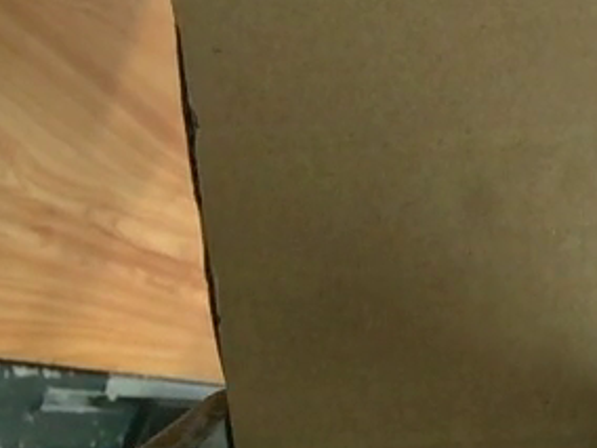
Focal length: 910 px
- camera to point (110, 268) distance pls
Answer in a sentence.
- In camera coordinates, point (110, 268) has a depth of 466 millimeters.
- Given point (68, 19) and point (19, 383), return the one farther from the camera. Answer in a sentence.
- Of point (68, 19) and point (19, 383), the more remote from the camera is point (19, 383).
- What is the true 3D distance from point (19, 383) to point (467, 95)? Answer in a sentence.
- Between point (19, 383) and point (467, 95), the distance is 363 millimeters.
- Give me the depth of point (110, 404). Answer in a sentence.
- The scene depth at point (110, 404) is 517 millimeters.
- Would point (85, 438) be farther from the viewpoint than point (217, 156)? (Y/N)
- Y.
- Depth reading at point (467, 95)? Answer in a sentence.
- The z-distance from the camera to point (467, 95) is 114 millimeters.
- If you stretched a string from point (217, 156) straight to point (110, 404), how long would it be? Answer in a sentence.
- Point (217, 156) and point (110, 404) are 422 millimeters apart.
